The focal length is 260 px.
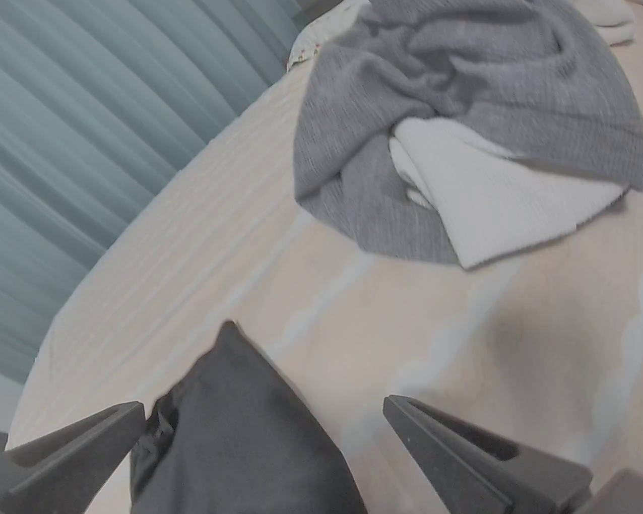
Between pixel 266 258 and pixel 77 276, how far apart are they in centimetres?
149.6

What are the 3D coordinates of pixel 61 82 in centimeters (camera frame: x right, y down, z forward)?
(-103.3, -79.0, 63.0)

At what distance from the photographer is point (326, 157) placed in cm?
18.5

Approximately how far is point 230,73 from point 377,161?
122.2 centimetres

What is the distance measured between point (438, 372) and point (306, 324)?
84mm

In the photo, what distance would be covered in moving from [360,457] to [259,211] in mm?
260

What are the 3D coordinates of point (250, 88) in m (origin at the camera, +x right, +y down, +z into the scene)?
(-0.296, -0.798, 1.080)

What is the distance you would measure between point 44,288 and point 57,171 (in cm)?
71.9

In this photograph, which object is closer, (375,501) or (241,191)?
(375,501)

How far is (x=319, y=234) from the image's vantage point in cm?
21.6

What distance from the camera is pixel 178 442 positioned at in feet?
0.426

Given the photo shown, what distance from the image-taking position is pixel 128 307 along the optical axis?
34.2cm

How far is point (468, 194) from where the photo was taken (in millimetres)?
124

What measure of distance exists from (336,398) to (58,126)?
143.3 centimetres

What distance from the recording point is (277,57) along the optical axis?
1.074m

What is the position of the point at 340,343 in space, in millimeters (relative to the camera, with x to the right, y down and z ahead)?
(12, 49, 146)

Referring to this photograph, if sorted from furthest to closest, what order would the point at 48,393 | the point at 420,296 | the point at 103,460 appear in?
the point at 48,393 → the point at 420,296 → the point at 103,460

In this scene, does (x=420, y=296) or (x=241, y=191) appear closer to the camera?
(x=420, y=296)

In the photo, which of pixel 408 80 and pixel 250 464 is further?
pixel 408 80

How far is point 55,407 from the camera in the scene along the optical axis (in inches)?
10.79

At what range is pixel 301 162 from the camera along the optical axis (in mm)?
201

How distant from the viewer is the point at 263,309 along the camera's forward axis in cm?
19.3

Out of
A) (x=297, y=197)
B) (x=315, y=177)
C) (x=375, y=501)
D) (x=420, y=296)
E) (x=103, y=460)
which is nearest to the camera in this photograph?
(x=103, y=460)
